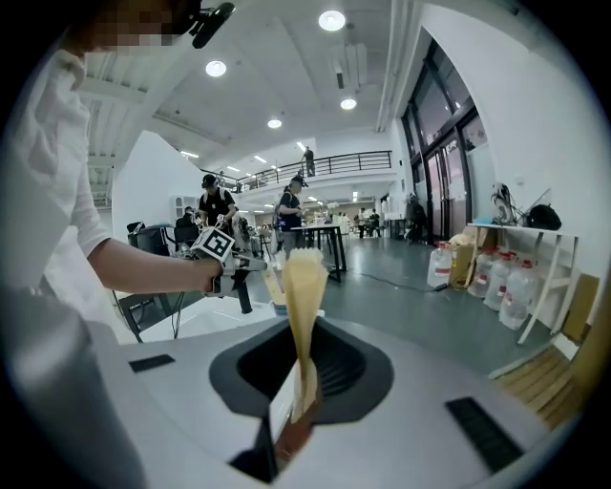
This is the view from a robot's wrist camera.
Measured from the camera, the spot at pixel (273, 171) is 717.6 centimeters away.
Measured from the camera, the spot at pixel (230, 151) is 670.8 centimeters away.
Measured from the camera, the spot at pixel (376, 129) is 480.1 centimeters away.
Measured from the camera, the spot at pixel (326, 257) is 316.7 centimeters away.
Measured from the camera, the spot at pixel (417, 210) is 327.9 centimeters away.
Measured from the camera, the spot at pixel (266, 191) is 655.0 centimeters away.
